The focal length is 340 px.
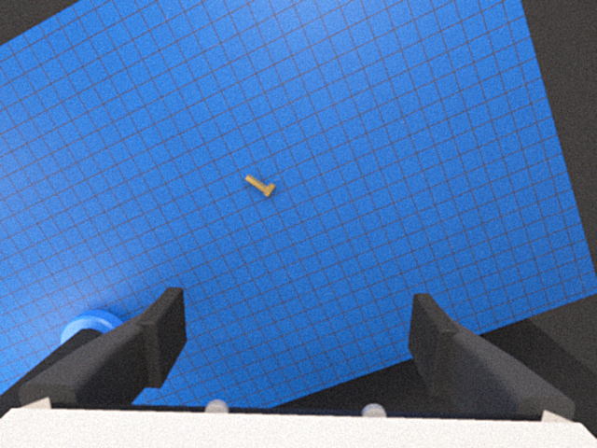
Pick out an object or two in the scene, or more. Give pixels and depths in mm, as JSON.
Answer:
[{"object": "hex key", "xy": [261, 186], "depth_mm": 421}]

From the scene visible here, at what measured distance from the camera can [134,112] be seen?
41.4 cm

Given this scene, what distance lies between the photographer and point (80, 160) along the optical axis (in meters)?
0.431

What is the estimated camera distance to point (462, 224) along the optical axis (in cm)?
43.0

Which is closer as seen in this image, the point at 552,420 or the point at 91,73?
the point at 552,420

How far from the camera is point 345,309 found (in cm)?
46.4

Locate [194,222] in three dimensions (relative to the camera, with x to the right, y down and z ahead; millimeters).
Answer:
(-135, -2, 444)

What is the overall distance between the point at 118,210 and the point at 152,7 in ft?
0.802

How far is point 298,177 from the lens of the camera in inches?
16.72

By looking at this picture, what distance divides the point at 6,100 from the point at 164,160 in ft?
0.662

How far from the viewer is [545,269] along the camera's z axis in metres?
0.439

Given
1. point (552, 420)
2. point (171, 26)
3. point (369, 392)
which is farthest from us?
point (369, 392)

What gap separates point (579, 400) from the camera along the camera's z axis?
1.751ft

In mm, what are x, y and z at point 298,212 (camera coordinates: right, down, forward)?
(-1, -15, 435)

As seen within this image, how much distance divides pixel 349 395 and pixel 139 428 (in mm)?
780

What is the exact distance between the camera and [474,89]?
0.393 metres

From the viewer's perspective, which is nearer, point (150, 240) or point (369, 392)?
point (150, 240)

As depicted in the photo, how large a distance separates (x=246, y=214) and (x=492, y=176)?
0.306 m
